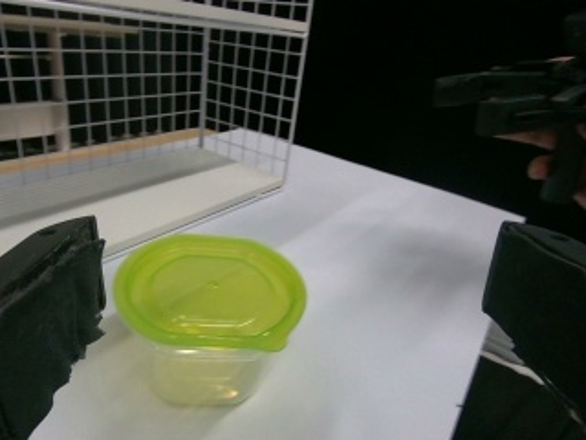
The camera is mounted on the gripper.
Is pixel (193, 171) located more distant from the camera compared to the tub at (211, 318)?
yep
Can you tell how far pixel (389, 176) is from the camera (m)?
0.66 m
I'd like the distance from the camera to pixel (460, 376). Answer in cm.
28 cm
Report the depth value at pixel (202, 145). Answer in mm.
590 mm
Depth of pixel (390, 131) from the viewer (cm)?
89 cm
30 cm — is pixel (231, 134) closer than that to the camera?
nope
